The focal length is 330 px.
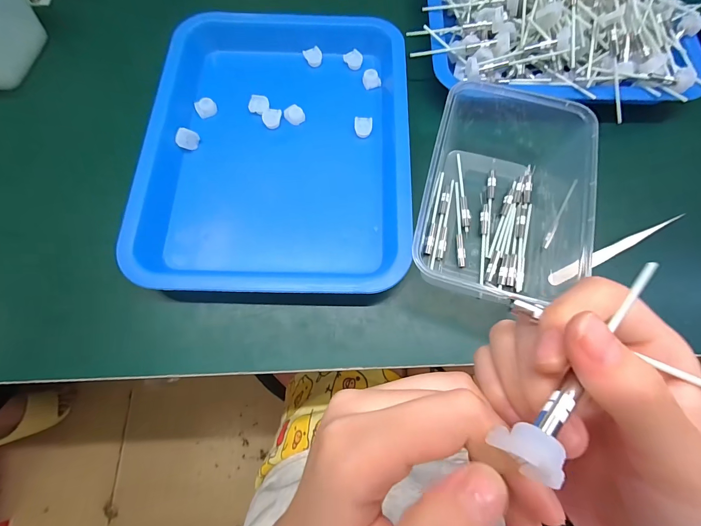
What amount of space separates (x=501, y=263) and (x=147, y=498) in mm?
1132

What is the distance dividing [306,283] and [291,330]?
0.132 ft

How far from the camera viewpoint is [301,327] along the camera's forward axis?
0.840 feet

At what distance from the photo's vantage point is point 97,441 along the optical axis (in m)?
0.93

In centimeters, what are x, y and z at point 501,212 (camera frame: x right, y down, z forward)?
(13.3, -4.5, 28.4)

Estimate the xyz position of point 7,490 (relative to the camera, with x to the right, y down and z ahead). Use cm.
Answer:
(-84.3, 56.0, 82.2)

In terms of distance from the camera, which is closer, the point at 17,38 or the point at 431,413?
the point at 431,413

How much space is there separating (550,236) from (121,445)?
3.682ft

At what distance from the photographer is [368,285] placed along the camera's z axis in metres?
0.24

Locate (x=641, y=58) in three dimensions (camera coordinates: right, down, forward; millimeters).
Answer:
(265, -186, 292)

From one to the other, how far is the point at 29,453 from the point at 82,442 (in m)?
0.10

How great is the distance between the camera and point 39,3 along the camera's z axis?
38.0 centimetres

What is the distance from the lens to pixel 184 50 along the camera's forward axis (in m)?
0.31

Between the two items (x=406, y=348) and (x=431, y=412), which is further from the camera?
(x=406, y=348)

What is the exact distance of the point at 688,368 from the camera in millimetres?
114

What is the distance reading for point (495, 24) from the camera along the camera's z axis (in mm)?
291

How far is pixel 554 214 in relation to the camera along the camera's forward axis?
0.28 metres

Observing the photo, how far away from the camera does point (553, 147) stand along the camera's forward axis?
0.31 m

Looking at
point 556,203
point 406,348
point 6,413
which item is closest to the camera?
point 406,348

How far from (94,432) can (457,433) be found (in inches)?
46.76

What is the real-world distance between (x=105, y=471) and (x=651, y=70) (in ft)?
4.27

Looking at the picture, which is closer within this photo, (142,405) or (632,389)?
(632,389)

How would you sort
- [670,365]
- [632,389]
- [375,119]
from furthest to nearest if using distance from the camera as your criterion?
1. [375,119]
2. [670,365]
3. [632,389]
